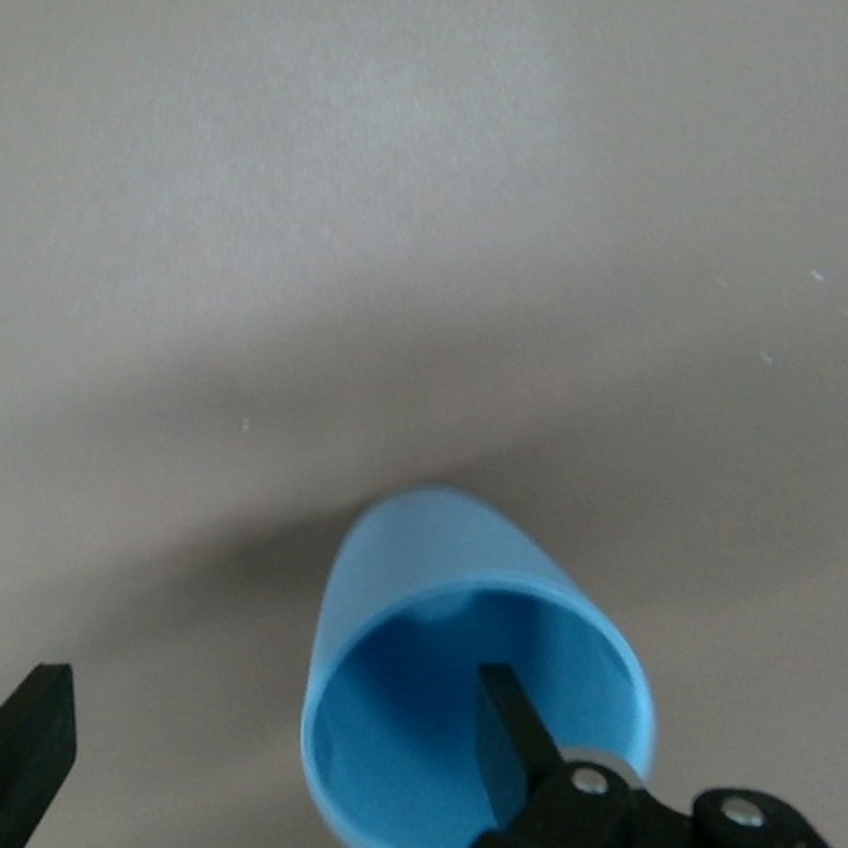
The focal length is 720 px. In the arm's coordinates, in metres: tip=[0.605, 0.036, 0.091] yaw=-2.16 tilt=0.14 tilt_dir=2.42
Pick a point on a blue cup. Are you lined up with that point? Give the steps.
Blue cup: at (409, 741)
Where the gripper would land: (296, 526)
Error right in the picture ≈ 0.036 m
Error up in the picture ≈ -0.056 m
Picture right, in the arm's axes = (cos(yaw), sin(yaw)) = (cos(-2.16), sin(-2.16)) = (-0.556, -0.831)
Picture up, in the arm's axes = (-sin(yaw), cos(yaw)) = (0.831, -0.556)
Move = error right × picture right + error up × picture up = 0.036 × (-0.556, -0.831) + (-0.056) × (0.831, -0.556) = (-0.067, 0.001) m
New position = tip + move = (0.605, 0.036) + (-0.067, 0.001) = (0.538, 0.037) m
Distance to move = √((-0.067)² + 0.001²) = 0.067 m
Lined up (within 0.02 m)? 0.067 ≥ 0.02, so no
